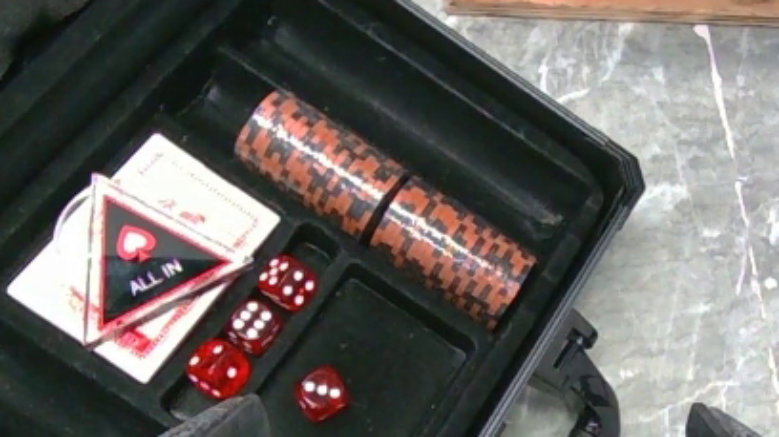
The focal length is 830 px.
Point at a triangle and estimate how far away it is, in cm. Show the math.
Location: (157, 262)
Opposite edges: (89, 261), (240, 270)
Size in pixels = sqrt((240 - 89)^2 + (270 - 261)^2) = 151 px
Real size ≈ 5.6 cm
Depth = focal length * real size / size in pixels = 830 * 5.6 / 151 = 30.8 cm
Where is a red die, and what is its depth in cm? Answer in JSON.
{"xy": [220, 367], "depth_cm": 33.1}
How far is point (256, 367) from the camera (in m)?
0.34
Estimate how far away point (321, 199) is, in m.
0.36
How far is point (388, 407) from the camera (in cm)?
36.6
